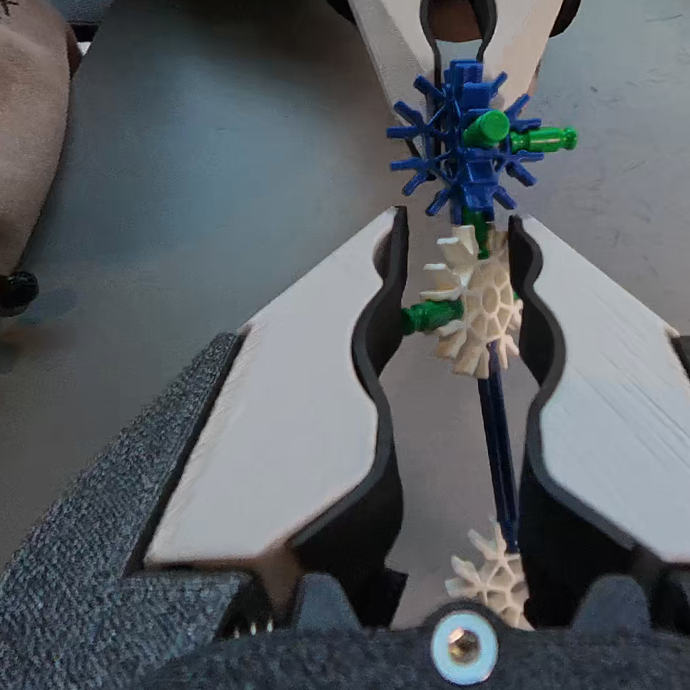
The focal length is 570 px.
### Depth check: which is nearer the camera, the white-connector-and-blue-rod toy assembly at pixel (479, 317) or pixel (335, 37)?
The white-connector-and-blue-rod toy assembly at pixel (479, 317)

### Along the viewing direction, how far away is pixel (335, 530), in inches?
2.8 in

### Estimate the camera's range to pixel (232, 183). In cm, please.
26.8 cm

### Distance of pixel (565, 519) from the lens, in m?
0.068 m

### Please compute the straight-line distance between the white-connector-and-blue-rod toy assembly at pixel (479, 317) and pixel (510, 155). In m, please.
0.039 m

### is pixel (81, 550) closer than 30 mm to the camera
No

